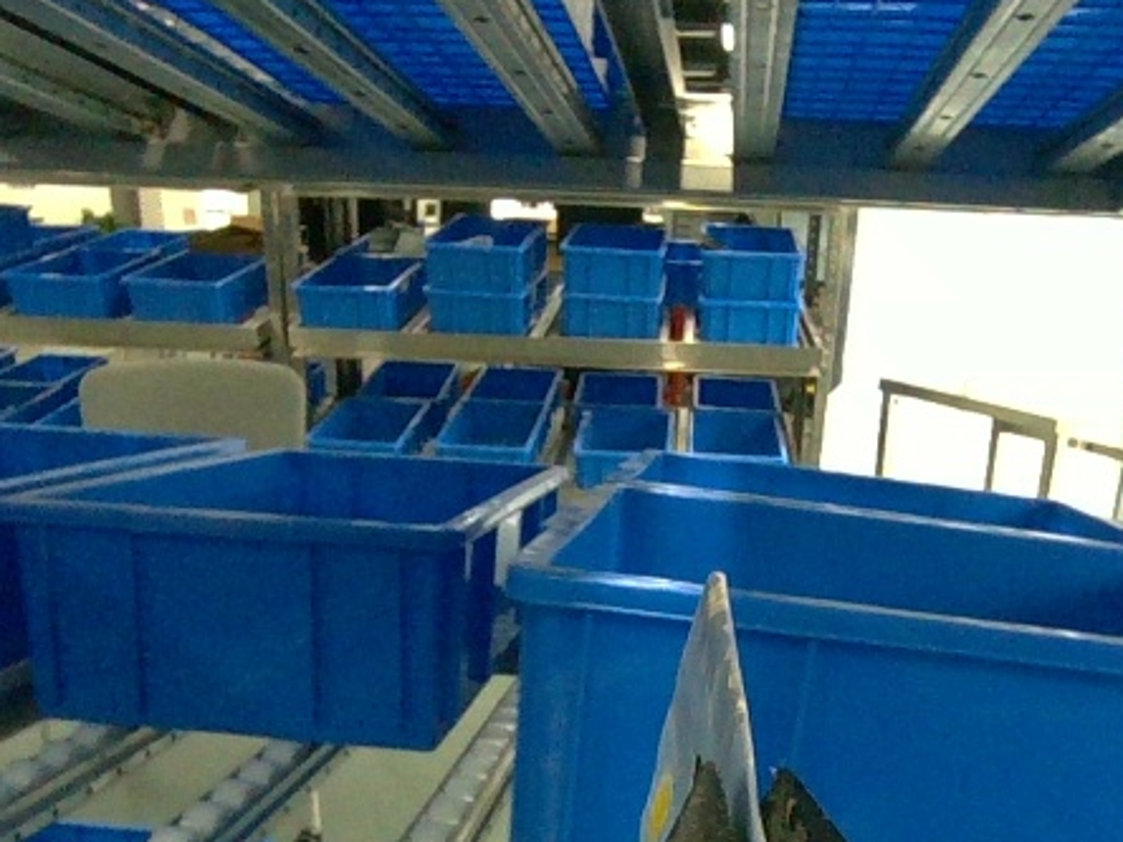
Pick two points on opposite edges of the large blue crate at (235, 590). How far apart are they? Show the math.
Real size ≈ 34.2 cm
Endpoints: (24, 575), (498, 609)
Size in pixels = √((498 − 24)² + (609 − 575)²) = 475 px
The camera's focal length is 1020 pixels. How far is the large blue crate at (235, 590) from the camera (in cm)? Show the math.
Distance = focal length × real size ÷ size in pixels = 1020 × 34.2 ÷ 475 = 73.4 cm
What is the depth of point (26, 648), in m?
0.810
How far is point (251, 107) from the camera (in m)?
0.871
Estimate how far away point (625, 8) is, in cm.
66.0
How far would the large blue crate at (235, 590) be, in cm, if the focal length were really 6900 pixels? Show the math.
Distance = focal length × real size ÷ size in pixels = 6900 × 34.2 ÷ 475 = 496.8 cm
